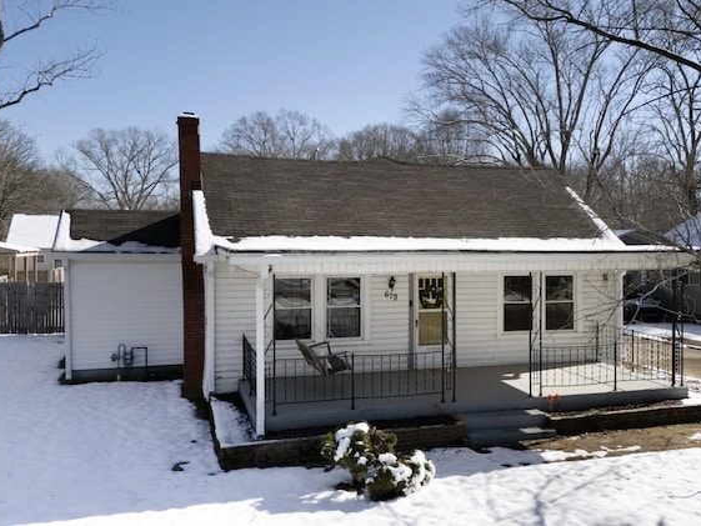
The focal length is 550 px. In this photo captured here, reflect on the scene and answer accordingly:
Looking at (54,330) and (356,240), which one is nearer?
(356,240)

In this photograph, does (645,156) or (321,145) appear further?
(321,145)

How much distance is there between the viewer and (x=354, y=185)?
12.5 metres

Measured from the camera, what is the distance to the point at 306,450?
7.67 metres

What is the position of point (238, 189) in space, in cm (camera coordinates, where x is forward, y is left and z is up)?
(1134, 231, 152)

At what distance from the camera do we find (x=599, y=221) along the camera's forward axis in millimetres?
12610

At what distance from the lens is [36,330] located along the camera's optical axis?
17.2 m

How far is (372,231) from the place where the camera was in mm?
10620

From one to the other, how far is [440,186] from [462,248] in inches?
177

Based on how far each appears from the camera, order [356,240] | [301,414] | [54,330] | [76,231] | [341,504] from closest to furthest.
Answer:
[341,504]
[301,414]
[356,240]
[76,231]
[54,330]

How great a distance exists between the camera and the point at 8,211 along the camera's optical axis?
44.2 m

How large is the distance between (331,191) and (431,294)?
3110 mm

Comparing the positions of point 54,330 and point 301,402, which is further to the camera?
point 54,330

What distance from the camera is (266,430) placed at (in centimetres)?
800

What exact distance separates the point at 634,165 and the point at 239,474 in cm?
945

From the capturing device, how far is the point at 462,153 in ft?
125

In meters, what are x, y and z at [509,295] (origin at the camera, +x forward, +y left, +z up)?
(11.59, -3.32, -0.68)

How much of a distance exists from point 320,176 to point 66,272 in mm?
5798

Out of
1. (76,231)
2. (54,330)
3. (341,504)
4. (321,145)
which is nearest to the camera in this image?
(341,504)

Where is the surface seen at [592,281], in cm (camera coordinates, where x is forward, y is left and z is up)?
(1198, -524, -40)

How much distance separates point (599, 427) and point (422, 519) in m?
4.38

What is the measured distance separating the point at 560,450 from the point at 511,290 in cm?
410

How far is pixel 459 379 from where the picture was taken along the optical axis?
408 inches
